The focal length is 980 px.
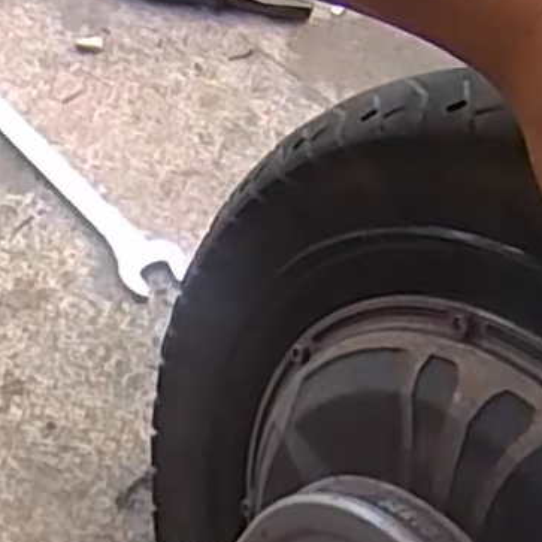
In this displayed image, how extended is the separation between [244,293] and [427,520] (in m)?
0.135

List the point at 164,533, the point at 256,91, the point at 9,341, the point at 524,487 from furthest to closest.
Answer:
the point at 256,91 → the point at 9,341 → the point at 164,533 → the point at 524,487

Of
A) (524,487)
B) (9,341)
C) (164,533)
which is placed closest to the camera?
(524,487)

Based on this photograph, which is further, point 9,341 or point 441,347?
point 9,341

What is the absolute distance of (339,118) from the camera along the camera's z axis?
33.2 centimetres

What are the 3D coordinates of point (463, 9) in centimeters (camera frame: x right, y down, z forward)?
(4.4, -5.9, 21.7)

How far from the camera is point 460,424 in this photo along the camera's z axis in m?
0.297

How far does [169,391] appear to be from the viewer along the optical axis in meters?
0.442

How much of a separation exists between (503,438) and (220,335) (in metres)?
0.157

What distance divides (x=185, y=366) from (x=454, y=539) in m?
0.172

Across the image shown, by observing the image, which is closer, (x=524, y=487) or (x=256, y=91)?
(x=524, y=487)

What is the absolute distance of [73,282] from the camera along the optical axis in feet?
2.034

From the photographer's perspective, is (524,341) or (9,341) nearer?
(524,341)

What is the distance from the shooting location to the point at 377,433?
33.1 centimetres

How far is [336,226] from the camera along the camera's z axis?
0.344 meters

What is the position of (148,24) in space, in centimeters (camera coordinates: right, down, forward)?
(-9.7, -19.4, 75.4)

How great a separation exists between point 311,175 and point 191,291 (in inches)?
3.79

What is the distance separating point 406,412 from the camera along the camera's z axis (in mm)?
313

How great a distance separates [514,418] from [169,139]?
448mm

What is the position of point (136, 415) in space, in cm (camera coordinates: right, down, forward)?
(-7.7, 8.2, 57.3)

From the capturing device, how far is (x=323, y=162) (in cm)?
33.4

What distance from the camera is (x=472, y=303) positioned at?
0.307 m

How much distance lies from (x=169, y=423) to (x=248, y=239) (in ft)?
0.354
